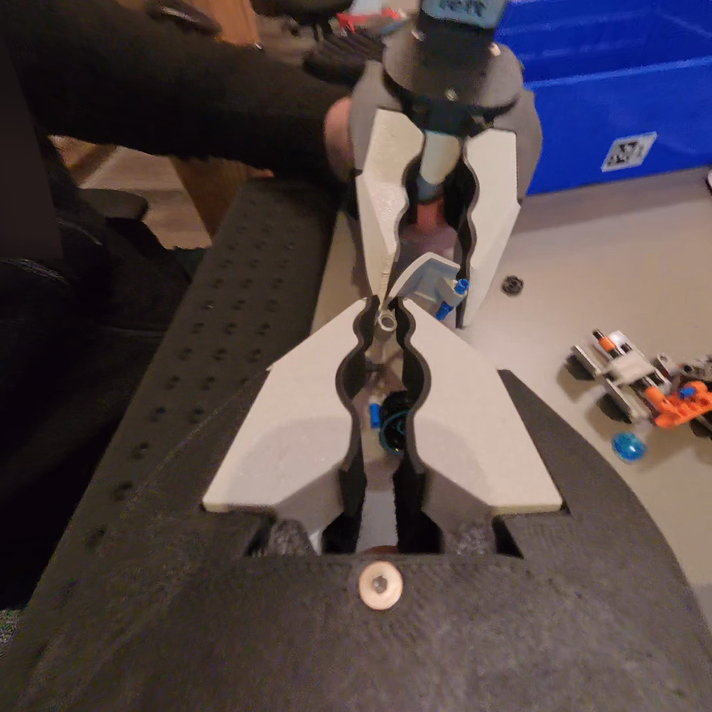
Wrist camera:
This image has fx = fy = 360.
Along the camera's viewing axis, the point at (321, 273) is 30.1 centimeters out.
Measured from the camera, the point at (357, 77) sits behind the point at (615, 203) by 14.0 centimeters.
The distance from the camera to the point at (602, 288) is 26.4 centimeters.
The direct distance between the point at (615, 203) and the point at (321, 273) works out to 28.5 centimeters.
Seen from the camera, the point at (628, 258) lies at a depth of 27.7 centimeters.
